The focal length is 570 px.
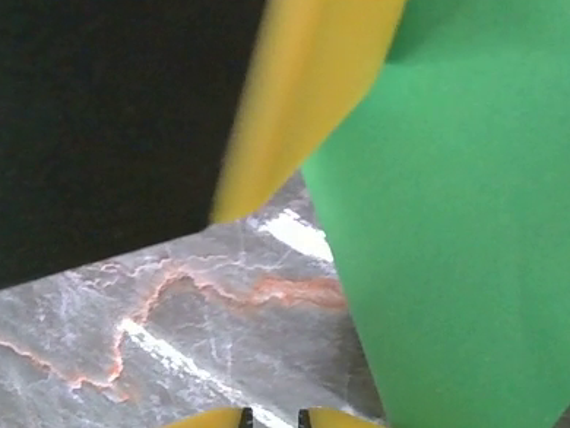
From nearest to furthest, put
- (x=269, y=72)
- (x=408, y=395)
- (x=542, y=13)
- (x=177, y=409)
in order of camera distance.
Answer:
1. (x=269, y=72)
2. (x=542, y=13)
3. (x=408, y=395)
4. (x=177, y=409)

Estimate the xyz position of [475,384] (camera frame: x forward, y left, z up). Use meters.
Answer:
(0.088, -0.029, -0.026)

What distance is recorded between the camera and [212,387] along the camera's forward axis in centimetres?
12.0

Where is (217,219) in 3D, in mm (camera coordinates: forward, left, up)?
(53, 6, -1)

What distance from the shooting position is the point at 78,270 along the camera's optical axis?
13.5cm

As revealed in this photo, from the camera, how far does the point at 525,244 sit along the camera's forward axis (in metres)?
0.079

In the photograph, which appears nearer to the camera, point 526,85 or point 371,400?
point 526,85

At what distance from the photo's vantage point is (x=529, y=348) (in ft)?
0.269

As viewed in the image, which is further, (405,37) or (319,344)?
(319,344)

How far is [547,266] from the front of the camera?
0.257 feet

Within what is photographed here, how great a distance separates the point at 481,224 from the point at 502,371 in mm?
23

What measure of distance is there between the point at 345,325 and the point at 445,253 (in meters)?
0.023

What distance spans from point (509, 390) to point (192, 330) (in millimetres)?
63

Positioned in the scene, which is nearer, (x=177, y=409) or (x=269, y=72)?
(x=269, y=72)

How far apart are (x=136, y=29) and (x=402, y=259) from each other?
60mm

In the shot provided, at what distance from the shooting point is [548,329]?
80mm

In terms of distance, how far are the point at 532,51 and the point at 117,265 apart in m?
0.093

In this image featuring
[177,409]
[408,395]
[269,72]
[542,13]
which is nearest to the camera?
[269,72]

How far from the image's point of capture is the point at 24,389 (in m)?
0.164

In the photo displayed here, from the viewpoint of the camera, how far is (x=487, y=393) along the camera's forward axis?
0.087 meters

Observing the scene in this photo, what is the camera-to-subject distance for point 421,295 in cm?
8.9

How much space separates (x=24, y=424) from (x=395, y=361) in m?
0.129

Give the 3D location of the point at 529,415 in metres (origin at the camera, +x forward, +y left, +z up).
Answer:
(0.084, -0.036, -0.030)
